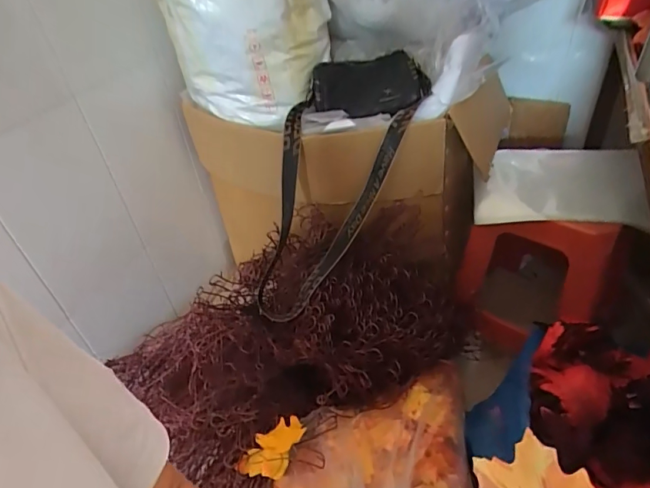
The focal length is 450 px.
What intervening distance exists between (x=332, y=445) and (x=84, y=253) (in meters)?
0.864

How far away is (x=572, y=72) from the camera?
137.5cm

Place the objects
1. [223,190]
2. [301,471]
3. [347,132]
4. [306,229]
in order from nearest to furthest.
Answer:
[301,471]
[347,132]
[306,229]
[223,190]

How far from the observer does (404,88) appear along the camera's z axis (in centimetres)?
93.8

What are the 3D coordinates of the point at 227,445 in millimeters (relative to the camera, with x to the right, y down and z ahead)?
(-186, 387, 865)

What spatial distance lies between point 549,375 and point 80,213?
1132 millimetres

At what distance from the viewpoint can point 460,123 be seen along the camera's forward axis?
37.19 inches

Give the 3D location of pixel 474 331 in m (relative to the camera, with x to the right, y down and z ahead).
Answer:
(0.377, 0.221, 1.137)

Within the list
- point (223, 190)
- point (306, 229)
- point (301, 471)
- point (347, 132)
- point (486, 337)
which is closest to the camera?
point (301, 471)

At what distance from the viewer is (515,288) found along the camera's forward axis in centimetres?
144.4

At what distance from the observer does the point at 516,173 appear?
107.2 centimetres

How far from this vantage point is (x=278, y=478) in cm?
81.4

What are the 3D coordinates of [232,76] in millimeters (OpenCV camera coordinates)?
(-190, -344, 927)

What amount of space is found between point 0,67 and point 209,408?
2.830 ft

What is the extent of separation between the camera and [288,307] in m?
1.066

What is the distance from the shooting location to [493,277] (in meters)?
1.453

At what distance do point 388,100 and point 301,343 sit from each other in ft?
1.759

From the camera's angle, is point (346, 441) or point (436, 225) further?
point (436, 225)

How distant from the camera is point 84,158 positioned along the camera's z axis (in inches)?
40.60

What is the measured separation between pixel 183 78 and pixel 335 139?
401mm

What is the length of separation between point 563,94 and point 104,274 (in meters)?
1.517

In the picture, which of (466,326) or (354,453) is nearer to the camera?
(354,453)

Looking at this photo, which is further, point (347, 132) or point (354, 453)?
point (347, 132)
